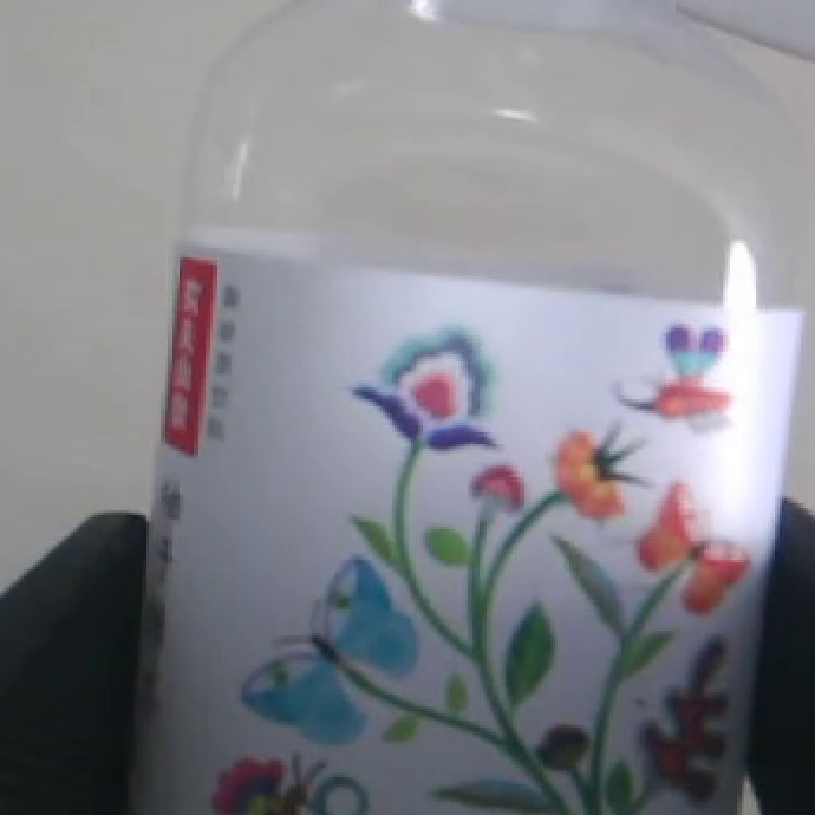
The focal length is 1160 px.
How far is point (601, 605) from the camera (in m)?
0.089
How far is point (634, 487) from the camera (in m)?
0.089
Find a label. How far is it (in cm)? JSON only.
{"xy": [464, 520], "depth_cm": 8.7}
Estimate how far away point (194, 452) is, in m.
0.096
